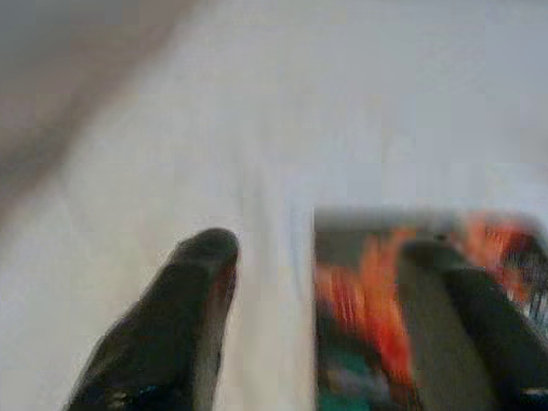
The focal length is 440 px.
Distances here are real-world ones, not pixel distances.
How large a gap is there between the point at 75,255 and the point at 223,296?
235 millimetres

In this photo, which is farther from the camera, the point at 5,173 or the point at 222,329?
the point at 5,173

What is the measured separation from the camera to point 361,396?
0.677ft

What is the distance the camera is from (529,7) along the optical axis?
82.2cm

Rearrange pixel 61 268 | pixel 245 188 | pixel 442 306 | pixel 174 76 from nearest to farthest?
pixel 442 306
pixel 61 268
pixel 245 188
pixel 174 76

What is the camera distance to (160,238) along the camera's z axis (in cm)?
29.8

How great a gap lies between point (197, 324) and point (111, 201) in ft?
0.946

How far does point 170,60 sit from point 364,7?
412mm

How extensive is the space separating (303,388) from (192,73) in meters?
0.404

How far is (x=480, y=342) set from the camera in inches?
2.47

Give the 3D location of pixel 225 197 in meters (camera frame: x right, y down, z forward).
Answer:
(-0.037, -0.005, 0.334)

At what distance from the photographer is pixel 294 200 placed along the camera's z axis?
332mm

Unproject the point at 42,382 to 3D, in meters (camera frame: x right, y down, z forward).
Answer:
(-0.115, 0.088, 0.219)

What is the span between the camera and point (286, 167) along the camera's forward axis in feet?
1.206

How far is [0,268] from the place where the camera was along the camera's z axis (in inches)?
10.92

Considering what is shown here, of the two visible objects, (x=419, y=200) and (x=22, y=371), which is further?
(x=419, y=200)

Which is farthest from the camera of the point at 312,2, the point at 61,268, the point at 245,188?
the point at 312,2

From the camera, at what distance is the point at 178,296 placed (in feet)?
0.231

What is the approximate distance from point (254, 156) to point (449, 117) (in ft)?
0.711

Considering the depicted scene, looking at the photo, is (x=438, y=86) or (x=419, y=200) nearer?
(x=419, y=200)

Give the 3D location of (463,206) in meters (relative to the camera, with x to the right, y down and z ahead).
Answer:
(0.143, 0.001, 0.332)

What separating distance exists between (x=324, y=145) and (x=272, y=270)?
0.162 metres

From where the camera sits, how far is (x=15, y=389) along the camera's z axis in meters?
0.215
